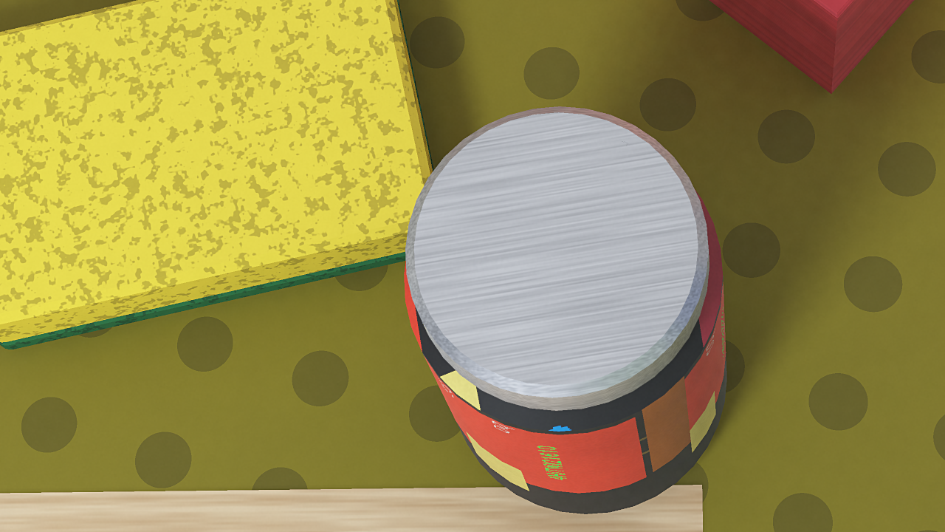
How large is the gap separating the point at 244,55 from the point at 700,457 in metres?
0.146

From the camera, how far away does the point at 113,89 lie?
62.1 cm

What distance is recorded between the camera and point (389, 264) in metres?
0.625

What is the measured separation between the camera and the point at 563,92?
0.635 meters

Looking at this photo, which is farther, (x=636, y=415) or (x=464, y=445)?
(x=464, y=445)

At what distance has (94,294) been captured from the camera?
60.7 centimetres

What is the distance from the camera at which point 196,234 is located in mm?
608

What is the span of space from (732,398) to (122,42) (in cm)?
17.1

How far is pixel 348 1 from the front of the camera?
0.621m

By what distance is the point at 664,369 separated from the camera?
0.512 meters

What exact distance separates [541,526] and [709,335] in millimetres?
103

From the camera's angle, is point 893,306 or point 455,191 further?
point 893,306

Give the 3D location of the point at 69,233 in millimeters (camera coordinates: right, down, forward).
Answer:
(-97, -8, 612)

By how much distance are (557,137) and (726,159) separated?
0.403 feet

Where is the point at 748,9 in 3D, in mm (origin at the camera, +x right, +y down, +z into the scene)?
(67, -62, 620)

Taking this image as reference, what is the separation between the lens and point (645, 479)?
0.575m
